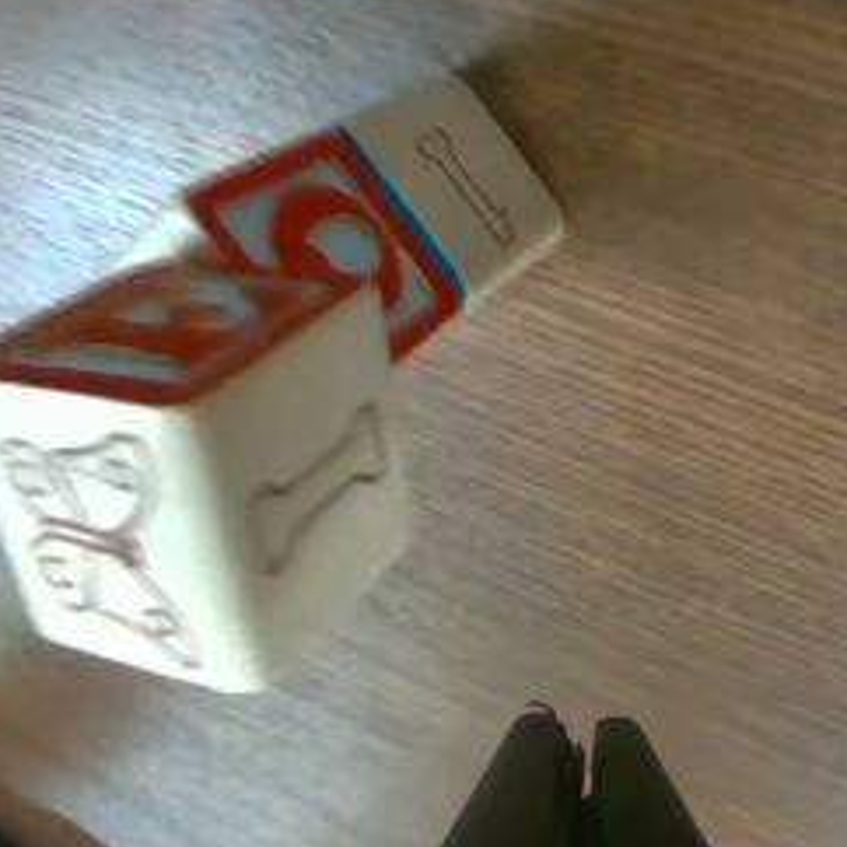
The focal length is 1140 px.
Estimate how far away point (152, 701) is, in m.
0.28
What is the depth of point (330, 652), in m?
0.24
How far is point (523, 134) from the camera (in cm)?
17.2
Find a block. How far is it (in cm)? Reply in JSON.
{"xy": [180, 400], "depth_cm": 10.3}
